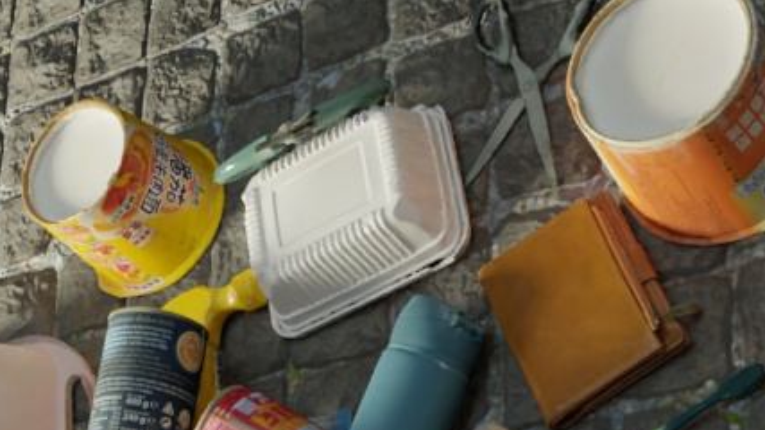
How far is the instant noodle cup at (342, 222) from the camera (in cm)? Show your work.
Opposite edges: (251, 266), (459, 163)
Physical span: about 16.8 cm
Span in the image = sqrt((459 - 251)^2 + (266 - 163)^2) = 232 px
Focal length: about 1640 px
Depth = focal length * physical span / span in the image = 1640 * 16.8 / 232 = 118.8 cm
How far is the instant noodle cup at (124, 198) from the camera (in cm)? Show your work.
Opposite edges: (26, 161), (211, 244)
Physical span: about 16.1 cm
Span in the image = sqrt((211 - 26)^2 + (244 - 161)^2) = 203 px
Depth = focal length * physical span / span in the image = 1640 * 16.1 / 203 = 130.1 cm
